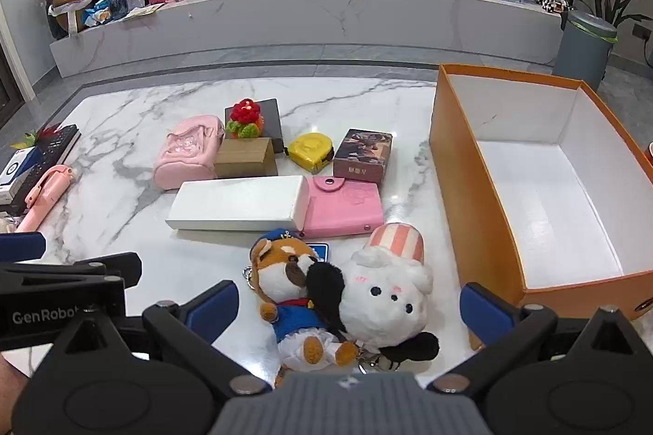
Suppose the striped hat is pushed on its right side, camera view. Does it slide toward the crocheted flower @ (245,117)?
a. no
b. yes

b

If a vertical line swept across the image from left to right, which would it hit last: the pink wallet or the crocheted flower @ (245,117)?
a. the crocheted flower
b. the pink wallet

b

